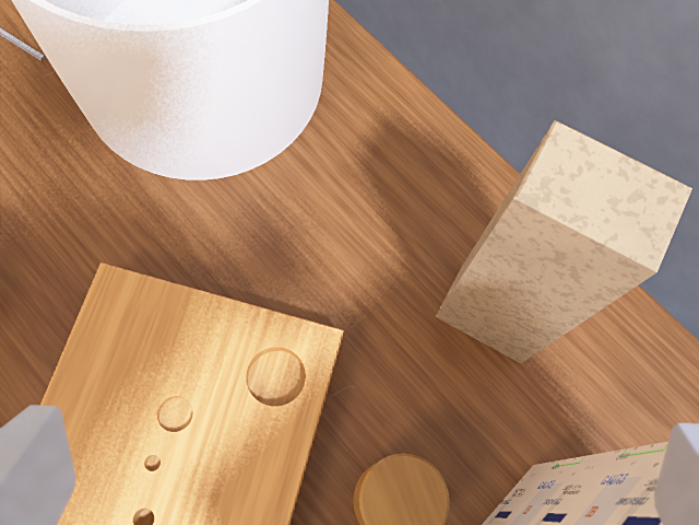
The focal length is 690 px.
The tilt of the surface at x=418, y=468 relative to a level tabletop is 0 deg.
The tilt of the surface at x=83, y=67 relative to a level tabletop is 89 deg.
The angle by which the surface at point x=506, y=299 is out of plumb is 0 deg.
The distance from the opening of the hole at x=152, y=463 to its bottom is 4 mm.
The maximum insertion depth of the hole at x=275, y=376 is 8 mm.
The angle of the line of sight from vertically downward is 20 deg.
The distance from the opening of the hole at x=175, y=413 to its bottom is 4 mm.
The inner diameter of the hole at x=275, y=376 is 24 mm.
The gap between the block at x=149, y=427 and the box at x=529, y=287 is 44 mm.
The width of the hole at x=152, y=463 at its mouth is 6 mm.
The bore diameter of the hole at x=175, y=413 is 14 mm.
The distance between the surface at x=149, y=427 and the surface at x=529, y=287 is 155 mm.
